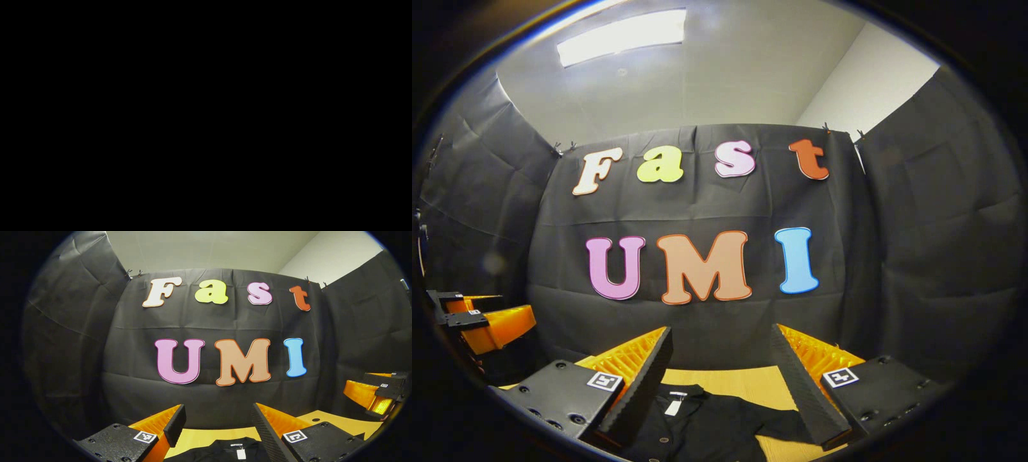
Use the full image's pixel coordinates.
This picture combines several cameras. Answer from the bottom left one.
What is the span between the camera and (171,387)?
687 mm

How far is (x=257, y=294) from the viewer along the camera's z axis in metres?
0.827

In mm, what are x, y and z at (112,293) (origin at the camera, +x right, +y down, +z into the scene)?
(-714, -431, 740)

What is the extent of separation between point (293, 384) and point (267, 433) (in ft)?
2.462

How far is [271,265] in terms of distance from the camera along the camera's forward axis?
5.958ft

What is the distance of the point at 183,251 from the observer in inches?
64.71

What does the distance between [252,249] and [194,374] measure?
2282 millimetres

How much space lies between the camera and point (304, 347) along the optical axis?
0.676 metres

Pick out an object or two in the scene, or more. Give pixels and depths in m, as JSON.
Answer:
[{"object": "wooden table", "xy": [203, 436], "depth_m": 0.561}]

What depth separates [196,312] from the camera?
80.5cm

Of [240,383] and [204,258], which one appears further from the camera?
[204,258]

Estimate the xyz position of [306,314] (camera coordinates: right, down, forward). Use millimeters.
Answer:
(734, -268, 752)

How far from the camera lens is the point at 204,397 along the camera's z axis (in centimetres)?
67.1

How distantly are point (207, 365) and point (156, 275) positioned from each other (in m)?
0.939

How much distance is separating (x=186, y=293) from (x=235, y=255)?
1.708m

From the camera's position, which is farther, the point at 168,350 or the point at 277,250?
the point at 277,250

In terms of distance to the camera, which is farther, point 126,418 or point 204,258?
point 204,258

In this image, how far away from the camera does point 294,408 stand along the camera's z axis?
1.987 ft
